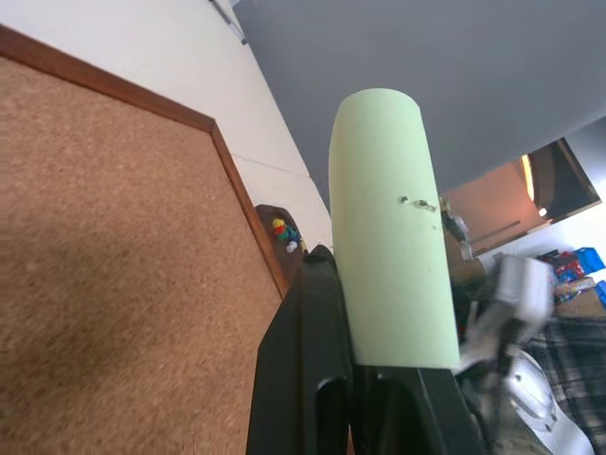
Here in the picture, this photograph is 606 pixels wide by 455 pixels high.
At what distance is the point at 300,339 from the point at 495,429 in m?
0.29

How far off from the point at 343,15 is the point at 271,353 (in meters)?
0.74

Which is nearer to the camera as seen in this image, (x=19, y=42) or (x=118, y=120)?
(x=19, y=42)

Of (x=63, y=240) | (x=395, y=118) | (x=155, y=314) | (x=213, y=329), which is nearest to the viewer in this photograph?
(x=395, y=118)

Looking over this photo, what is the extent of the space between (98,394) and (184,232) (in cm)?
10.5

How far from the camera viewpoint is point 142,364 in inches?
6.03

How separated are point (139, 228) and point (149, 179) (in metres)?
0.04

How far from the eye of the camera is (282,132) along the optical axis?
56.8 centimetres

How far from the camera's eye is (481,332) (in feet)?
0.77

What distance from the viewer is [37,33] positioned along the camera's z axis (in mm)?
197

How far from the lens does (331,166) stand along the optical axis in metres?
0.09

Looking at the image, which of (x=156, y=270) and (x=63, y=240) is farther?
(x=156, y=270)

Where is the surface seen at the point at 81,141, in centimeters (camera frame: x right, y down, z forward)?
(-10.8, -4.4, 18.1)

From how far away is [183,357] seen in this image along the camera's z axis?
17.4 cm

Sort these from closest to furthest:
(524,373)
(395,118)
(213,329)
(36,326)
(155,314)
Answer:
(395,118)
(36,326)
(155,314)
(213,329)
(524,373)

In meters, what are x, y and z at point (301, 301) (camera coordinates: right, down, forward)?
(0.000, 0.013, 0.069)

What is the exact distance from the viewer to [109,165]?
0.19m

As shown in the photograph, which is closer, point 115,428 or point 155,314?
point 115,428

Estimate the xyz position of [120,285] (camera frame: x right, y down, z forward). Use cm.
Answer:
(-7.9, 2.4, 16.2)

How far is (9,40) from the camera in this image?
0.17m

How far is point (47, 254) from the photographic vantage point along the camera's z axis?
0.455 feet

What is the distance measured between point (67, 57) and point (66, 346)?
0.515 feet

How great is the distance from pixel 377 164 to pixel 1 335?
0.406 ft
